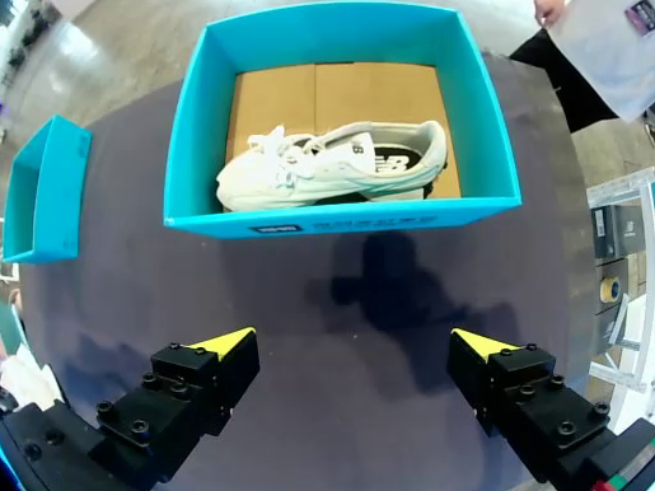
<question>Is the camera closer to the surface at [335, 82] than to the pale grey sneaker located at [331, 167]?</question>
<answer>No.</answer>
